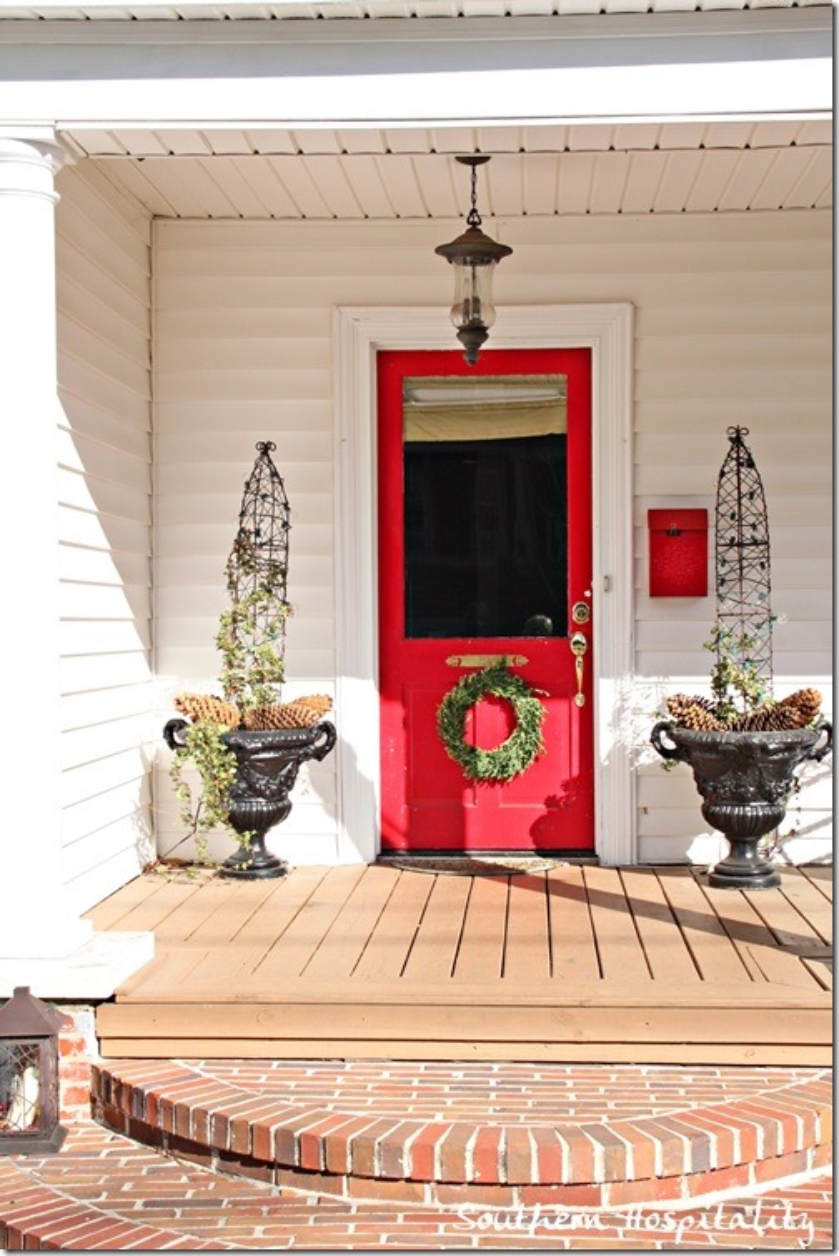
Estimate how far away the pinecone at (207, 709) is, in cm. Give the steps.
Edges: (173, 703), (240, 715)
True size ~ 24.4 cm
Size in the image = sqrt((240 - 173)**2 + (715 - 703)**2) = 68 px
Focal length ~ 1430 px
Distance = focal length * true size / size in the image = 1430 * 24.4 / 68 = 513.1 cm
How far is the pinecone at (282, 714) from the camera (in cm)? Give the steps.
Edges: (243, 723), (332, 707)
True size ~ 33.0 cm
Size in the image = sqrt((332 - 243)**2 + (723 - 707)**2) = 90 px
Distance = focal length * true size / size in the image = 1430 * 33.0 / 90 = 524.3 cm
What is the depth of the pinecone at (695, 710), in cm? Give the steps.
Edges: (667, 715), (723, 722)
True size ~ 20.1 cm
Size in the image = sqrt((723 - 667)**2 + (722 - 715)**2) = 56 px
Distance = focal length * true size / size in the image = 1430 * 20.1 / 56 = 513.3 cm
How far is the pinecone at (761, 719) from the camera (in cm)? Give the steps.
Edges: (730, 727), (792, 719)
True size ~ 22.0 cm
Size in the image = sqrt((792 - 730)**2 + (727 - 719)**2) = 63 px
Distance = focal length * true size / size in the image = 1430 * 22.0 / 63 = 499.4 cm
